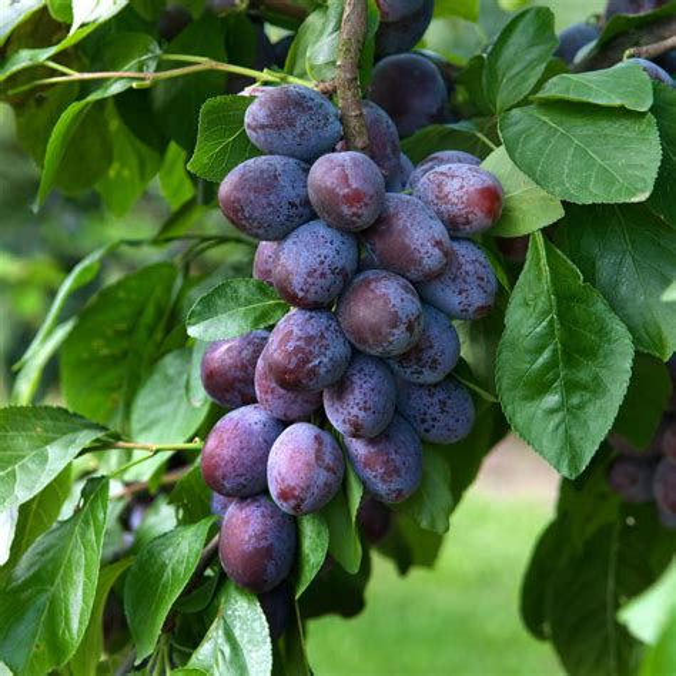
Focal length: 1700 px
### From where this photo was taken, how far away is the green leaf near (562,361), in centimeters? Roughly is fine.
67 cm

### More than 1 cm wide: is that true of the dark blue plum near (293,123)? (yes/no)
Yes

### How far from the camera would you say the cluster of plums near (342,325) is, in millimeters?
651 mm

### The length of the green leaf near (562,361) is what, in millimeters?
96 mm

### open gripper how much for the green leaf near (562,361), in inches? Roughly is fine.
2 in

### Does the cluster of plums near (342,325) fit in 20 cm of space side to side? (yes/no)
Yes

